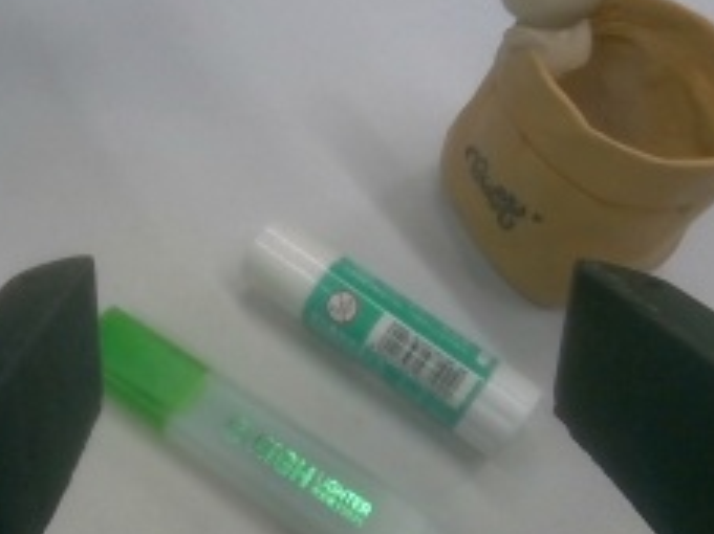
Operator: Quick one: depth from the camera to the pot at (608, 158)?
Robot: about 19.0 cm
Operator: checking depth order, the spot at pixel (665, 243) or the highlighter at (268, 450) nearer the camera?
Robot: the highlighter at (268, 450)
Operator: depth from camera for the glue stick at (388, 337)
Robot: about 20.6 cm
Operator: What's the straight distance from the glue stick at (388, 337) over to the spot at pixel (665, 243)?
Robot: about 9.0 cm
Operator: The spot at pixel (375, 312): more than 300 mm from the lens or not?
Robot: no
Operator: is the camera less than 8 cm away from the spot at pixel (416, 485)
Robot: no
